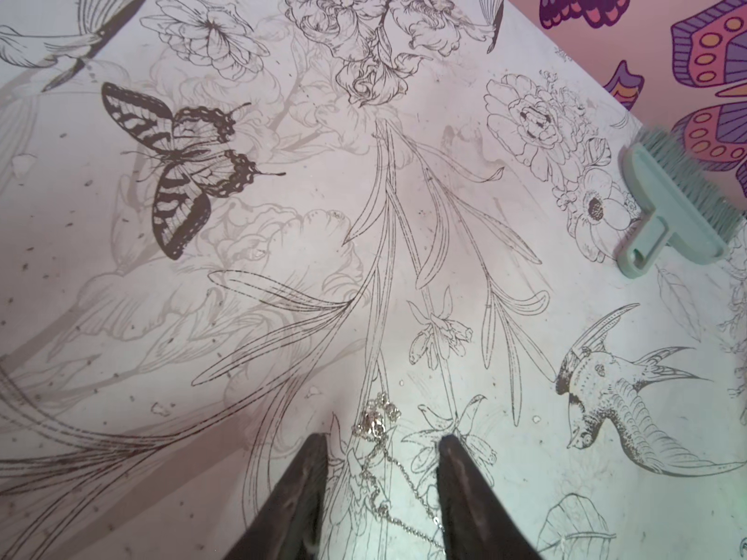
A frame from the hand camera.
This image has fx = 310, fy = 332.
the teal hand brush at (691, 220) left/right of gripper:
right
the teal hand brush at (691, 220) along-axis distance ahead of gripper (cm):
21.2
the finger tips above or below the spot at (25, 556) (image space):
above
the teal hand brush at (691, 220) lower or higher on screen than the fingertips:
higher
